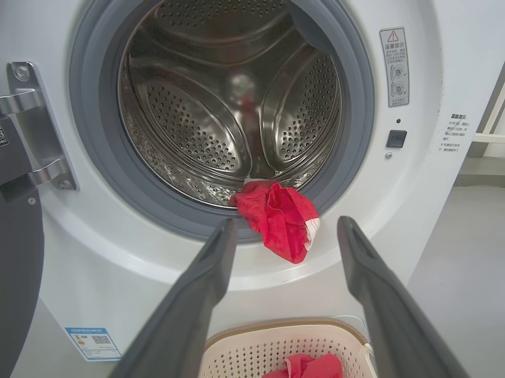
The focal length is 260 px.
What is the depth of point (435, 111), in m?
0.28
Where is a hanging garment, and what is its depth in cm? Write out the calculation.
Position in the image: (288, 223)
Endpoints: (260, 234), (306, 197)
Span in the image = √((306 - 260)² + (234 - 197)²) = 59 px
Real span ≈ 7.5 cm
Depth = focal length · real span / span in the image = 260 · 7.5 / 59 = 33.1 cm
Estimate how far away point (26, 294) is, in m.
0.24
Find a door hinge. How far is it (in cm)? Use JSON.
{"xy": [34, 132], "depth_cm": 24.5}
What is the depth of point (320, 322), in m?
0.43
